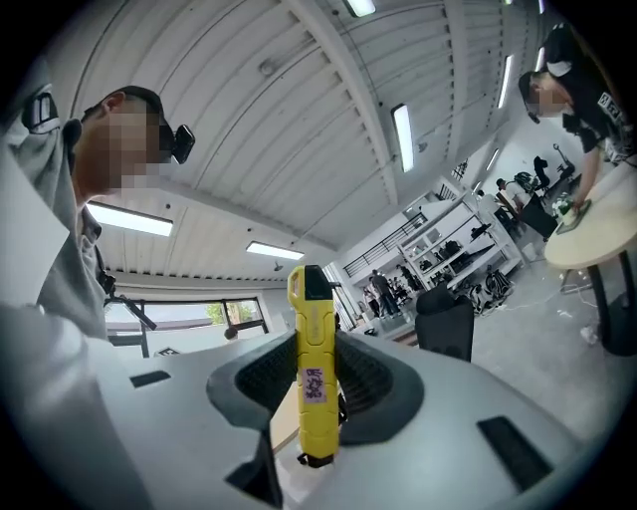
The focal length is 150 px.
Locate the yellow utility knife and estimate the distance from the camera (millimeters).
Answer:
[314, 370], 85 millimeters

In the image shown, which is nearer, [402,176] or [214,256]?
[214,256]

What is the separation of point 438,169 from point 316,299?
417.8cm

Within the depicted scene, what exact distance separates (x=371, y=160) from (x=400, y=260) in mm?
4458

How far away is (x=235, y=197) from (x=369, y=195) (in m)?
2.248

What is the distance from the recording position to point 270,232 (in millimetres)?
2051

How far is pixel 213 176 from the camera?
3.998 ft

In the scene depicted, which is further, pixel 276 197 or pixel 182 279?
pixel 182 279

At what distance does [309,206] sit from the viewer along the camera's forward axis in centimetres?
223.7

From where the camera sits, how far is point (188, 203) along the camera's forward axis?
112.2 cm

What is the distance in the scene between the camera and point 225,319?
2.658 metres

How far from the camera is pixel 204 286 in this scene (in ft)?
7.773

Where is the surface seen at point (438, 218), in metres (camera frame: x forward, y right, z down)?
(2.483, 2.367, -0.786)

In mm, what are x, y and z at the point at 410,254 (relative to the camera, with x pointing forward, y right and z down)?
(2702, 1805, -78)

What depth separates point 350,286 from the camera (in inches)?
229.29

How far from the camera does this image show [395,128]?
4.082ft

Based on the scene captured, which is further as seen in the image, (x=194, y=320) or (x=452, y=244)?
(x=452, y=244)

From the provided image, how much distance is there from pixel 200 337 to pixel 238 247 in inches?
70.43
